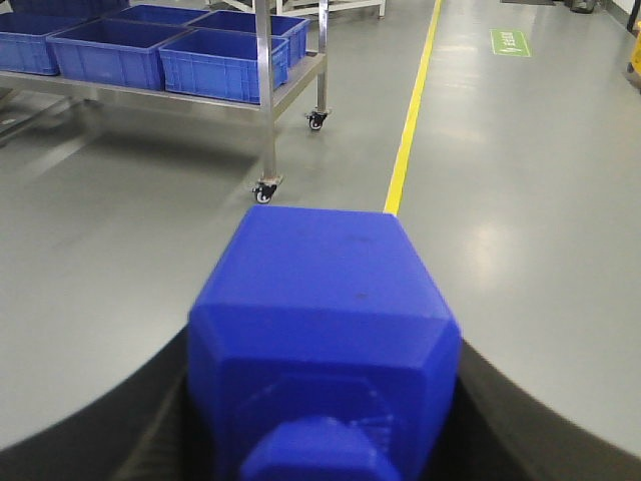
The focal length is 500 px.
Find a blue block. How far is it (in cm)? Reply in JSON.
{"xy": [326, 335], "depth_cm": 8.0}
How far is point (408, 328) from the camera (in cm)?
8.2
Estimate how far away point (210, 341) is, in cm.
7.9
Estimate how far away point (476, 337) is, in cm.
143.8
